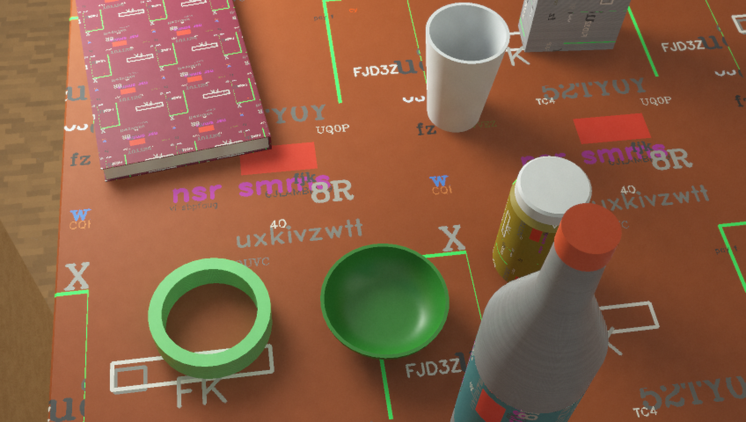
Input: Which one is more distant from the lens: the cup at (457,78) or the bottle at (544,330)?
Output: the cup
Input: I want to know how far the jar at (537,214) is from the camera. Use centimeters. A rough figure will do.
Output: 68 cm
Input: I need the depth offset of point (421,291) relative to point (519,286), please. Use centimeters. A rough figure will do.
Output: 23 cm
